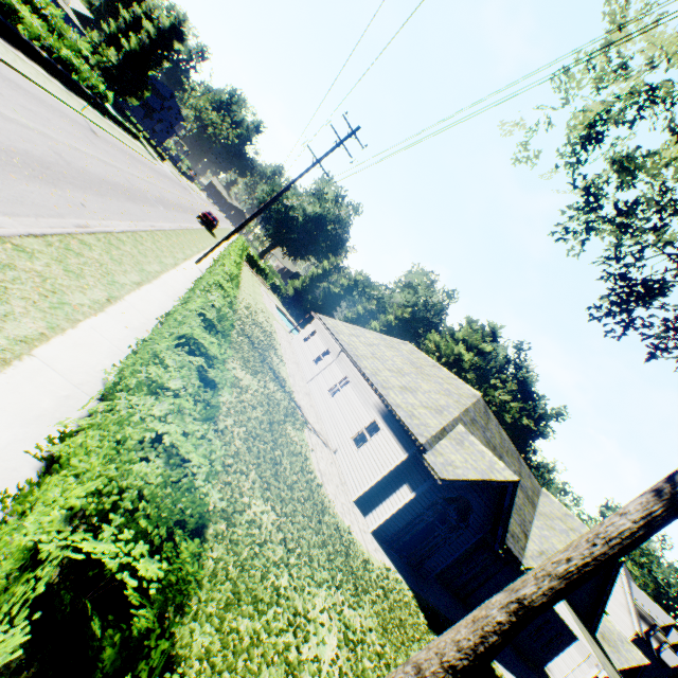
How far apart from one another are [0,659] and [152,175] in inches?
1452

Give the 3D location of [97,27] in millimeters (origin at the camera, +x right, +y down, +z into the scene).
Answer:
(-52209, -67585, 73438)

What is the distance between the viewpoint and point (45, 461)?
12.9 feet

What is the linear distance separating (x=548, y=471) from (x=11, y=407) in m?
92.4

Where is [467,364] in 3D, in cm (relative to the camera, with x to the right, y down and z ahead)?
(1856, 374, 4888)

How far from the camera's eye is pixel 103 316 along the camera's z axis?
7.14 meters

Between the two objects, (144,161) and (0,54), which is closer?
(0,54)

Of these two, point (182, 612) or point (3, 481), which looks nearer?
point (3, 481)

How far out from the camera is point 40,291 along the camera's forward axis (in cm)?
597

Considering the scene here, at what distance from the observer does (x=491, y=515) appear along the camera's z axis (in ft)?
44.7

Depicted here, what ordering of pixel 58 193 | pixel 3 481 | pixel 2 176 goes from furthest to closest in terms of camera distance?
pixel 58 193 → pixel 2 176 → pixel 3 481

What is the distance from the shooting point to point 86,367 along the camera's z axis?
5.62 meters

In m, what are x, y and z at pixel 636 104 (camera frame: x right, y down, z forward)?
(5.44, -4.29, 6.20)

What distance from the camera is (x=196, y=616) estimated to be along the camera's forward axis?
4203 mm

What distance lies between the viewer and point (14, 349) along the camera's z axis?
4.65 meters

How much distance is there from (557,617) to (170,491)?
26504 mm

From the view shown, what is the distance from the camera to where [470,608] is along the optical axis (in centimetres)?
1714

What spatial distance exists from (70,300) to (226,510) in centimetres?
498

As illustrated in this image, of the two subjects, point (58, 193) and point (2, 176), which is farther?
point (58, 193)

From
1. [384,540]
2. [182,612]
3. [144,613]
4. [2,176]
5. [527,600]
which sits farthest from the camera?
[384,540]

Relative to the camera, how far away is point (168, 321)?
7094mm

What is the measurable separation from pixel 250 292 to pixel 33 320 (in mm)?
26350

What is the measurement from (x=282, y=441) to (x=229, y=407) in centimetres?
260
